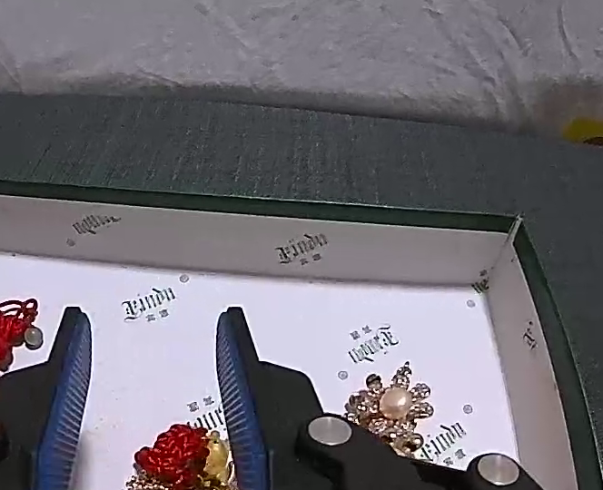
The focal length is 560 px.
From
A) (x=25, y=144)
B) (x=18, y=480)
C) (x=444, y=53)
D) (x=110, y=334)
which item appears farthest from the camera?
(x=444, y=53)

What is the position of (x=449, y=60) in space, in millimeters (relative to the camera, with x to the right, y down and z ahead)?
(96, -110, 328)

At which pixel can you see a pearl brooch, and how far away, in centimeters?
(394, 406), 17.1 centimeters

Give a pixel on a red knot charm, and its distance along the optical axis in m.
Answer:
(176, 455), 0.142 m

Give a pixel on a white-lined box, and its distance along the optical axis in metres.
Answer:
(136, 228), 0.186 metres

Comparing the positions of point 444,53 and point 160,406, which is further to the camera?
point 444,53

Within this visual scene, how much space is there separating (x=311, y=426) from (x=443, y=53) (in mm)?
293

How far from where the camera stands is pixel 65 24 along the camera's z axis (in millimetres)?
306

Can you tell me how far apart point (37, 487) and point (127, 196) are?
0.125 meters

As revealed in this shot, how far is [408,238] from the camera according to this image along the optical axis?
192mm

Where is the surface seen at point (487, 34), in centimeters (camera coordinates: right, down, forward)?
(12.2, -12.5, 32.1)

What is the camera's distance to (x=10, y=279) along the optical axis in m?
0.184

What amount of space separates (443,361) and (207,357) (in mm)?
80

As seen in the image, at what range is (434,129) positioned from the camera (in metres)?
0.323

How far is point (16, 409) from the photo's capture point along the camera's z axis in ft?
0.265

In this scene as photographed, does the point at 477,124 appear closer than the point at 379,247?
No

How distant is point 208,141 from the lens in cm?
28.7

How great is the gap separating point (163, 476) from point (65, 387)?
0.198 ft

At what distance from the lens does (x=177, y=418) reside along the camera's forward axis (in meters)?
0.160

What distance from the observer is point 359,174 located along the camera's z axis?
0.280 metres
